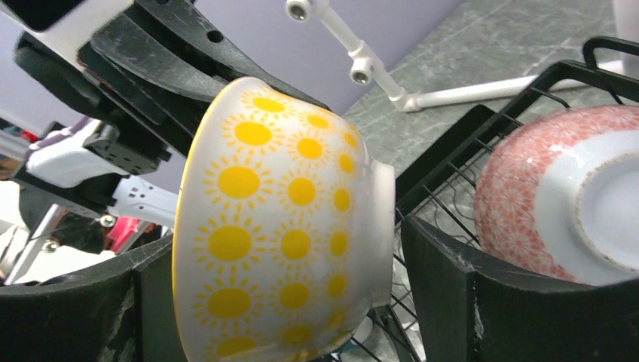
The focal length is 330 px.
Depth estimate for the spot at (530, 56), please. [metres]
0.526 m, roughly.
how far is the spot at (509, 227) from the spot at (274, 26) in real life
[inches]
Close to 24.7 in.
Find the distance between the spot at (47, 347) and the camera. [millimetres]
It's about 58 mm away.
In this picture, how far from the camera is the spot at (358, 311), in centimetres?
The camera is 10.6 cm from the spot at (358, 311).
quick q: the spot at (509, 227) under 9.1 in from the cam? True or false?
True
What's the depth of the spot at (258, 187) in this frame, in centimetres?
Approximately 8.6 cm.
